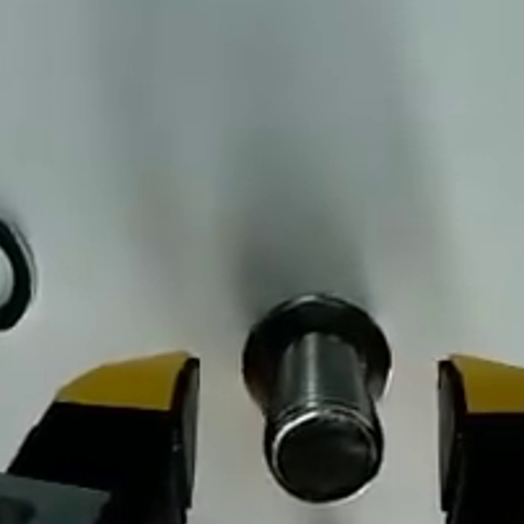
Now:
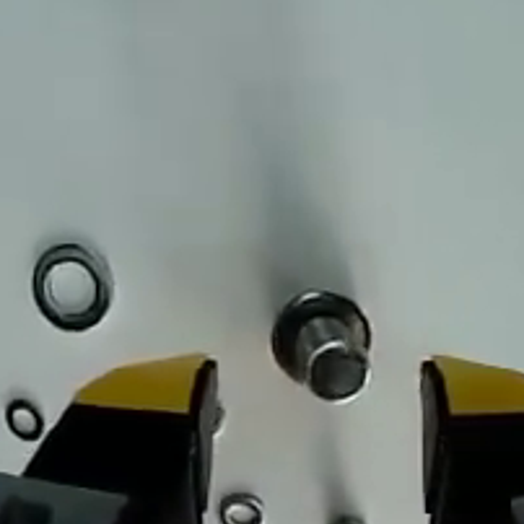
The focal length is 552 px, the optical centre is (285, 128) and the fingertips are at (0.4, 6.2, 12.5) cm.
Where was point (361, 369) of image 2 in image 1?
[361, 452]
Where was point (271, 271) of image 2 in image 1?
[255, 265]
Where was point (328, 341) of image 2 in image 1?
[312, 406]
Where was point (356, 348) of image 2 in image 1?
[354, 409]
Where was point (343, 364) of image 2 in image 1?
[333, 446]
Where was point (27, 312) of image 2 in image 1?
out of view
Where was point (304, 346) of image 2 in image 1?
[287, 382]
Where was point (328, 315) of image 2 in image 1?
[326, 330]
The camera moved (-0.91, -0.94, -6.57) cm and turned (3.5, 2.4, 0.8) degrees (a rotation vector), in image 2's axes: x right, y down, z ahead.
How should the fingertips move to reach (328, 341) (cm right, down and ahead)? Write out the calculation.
Same point in image 1: (312, 406)
Lens distortion: significant, but it mostly cancels in the depth
With the camera's turn undone = (312, 406) rotated by (-3.5, -2.4, -0.8) degrees = (294, 449)
Parallax in y = 449 - 341 = 108 px
Pixels from centre = 449 - 128 = 321 px
Depth = (focal length × move down - pixels from centre × move ahead) / parallax = (552 × (-0.94) - 321 × (-6.57)) / 108 = (-518.88 - (-2108.97)) / 108 = 1590.09 / 108 = 14.7 cm
Right of the camera ≈ 1.2 cm
Down from the camera ≈ 6.0 cm
From the fingertips = (right, down, depth) - fingertips = (1.2, 6.0, 14.7) - (0.4, 6.2, 12.5) = (0.8, -0.2, 2.2) cm
Between the fingers? no
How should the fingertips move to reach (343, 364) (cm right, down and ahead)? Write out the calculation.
Same point in image 1: (333, 446)
Lens distortion: significant, but it mostly cancels in the depth
With the camera's turn undone = (333, 446) rotated by (-3.5, -2.4, -0.8) degrees = (316, 491)
Parallax in y = 491 - 364 = 127 px
Pixels from centre = 491 - 128 = 363 px
Depth = (focal length × move down - pixels from centre × move ahead) / parallax = (552 × (-0.94) - 363 × (-6.57)) / 127 = (-518.88 - (-2384.91)) / 127 = 1866.03 / 127 = 14.7 cm
Right of the camera ≈ 1.6 cm
Down from the camera ≈ 6.7 cm
From the fingertips = (right, down, depth) - fingertips = (1.6, 6.7, 14.7) - (0.4, 6.2, 12.5) = (1.2, 0.5, 2.2) cm
Between the fingers? no
